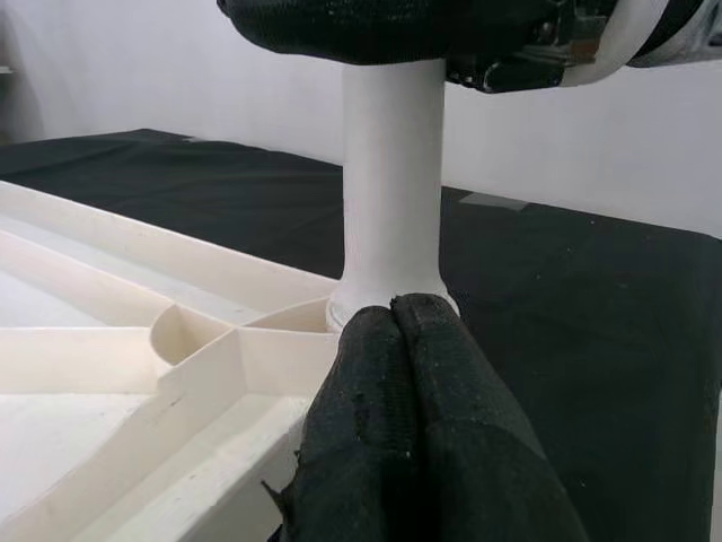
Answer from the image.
Estimate the distance from the camera to the point at (290, 281). Measure in metres. Reply in plain English.
Answer: The depth of the point at (290, 281) is 0.231 m.
From the viewpoint of this shot, is the point at (683, 35) under 0.3 m away?
Answer: yes
Tell me the distance from the viewpoint to the point at (423, 335). Measure in metres. Reply in plain English.
Answer: The distance between the lens and the point at (423, 335) is 0.077 m.
Which has more distance from the camera: the point at (337, 317) or the point at (577, 295)? Reply in plain English.
Answer: Between the point at (577, 295) and the point at (337, 317), the object deeper in the scene is the point at (577, 295).
Do you think the point at (7, 431) or the point at (667, 356) is closer to the camera? Reply in plain English.
Answer: Of the point at (7, 431) and the point at (667, 356), the one in front from the camera's view is the point at (7, 431).
In three-dimensional space, how far apart are the point at (683, 35) and the point at (337, 317)? Measure in metres. Reply in plain English.
Answer: The real-world distance between the point at (683, 35) and the point at (337, 317) is approximately 0.161 m.
